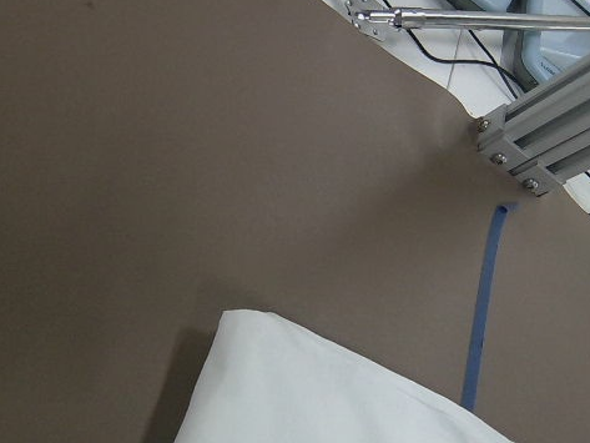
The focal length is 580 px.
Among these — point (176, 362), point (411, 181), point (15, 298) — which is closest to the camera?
point (15, 298)

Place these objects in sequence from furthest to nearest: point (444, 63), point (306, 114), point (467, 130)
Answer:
1. point (444, 63)
2. point (467, 130)
3. point (306, 114)

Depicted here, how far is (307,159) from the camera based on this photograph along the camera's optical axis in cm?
32.5

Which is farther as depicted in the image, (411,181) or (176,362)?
(411,181)

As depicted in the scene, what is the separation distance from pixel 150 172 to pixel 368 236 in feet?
0.415

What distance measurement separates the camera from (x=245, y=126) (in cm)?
31.0

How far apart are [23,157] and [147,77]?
7.6cm

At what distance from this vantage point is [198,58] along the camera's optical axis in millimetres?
311

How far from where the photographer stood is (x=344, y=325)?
29.9 centimetres

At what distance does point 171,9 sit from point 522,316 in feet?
0.921

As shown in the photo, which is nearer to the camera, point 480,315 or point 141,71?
point 141,71

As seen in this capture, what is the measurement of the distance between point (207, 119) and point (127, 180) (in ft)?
0.191

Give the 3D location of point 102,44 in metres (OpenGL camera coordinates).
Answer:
(-0.093, 0.086, -0.284)

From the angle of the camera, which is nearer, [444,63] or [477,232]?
[477,232]

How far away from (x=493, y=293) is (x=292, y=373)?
167 mm

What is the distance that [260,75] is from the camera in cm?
32.9

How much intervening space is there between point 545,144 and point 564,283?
0.334 feet

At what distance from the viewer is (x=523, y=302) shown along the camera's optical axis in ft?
1.235

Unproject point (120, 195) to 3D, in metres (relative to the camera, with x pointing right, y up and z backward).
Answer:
(-0.078, 0.012, -0.260)

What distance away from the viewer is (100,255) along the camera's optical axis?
245 mm

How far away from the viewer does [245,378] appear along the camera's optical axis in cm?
24.2

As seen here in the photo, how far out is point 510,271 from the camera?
1.250 feet

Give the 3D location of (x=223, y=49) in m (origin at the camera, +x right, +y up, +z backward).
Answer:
(-0.039, 0.095, -0.322)
